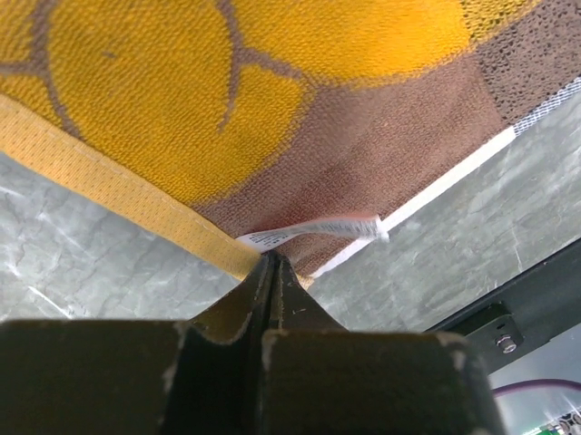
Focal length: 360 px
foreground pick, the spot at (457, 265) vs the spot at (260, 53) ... The spot at (260, 53).
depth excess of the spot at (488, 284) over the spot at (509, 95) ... 9.3 cm.
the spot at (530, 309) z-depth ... 24.9 cm.
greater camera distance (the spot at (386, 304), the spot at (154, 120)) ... The spot at (386, 304).
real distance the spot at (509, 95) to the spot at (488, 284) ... 13.3 cm.
